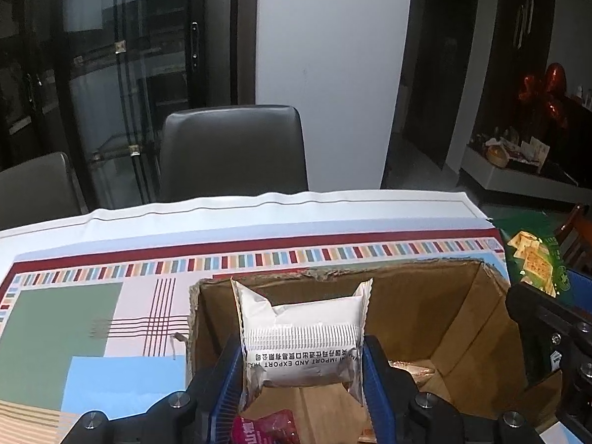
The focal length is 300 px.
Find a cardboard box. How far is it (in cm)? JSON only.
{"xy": [438, 312], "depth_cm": 25.8}
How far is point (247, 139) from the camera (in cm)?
71.9
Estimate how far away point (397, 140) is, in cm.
304.5
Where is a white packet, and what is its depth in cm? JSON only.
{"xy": [304, 343], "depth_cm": 10.3}
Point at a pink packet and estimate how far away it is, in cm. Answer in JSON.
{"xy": [260, 441], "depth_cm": 20.3}
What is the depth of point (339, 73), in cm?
102.3
